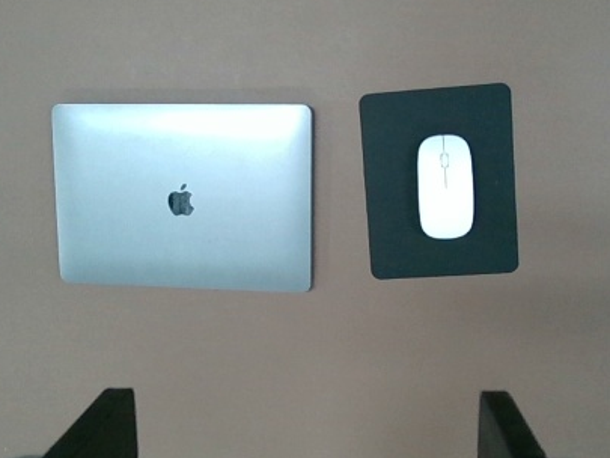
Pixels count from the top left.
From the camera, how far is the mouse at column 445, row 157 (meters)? 0.635 m
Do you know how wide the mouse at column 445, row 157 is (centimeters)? 5.9 cm
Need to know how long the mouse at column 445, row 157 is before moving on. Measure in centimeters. 11.4 cm
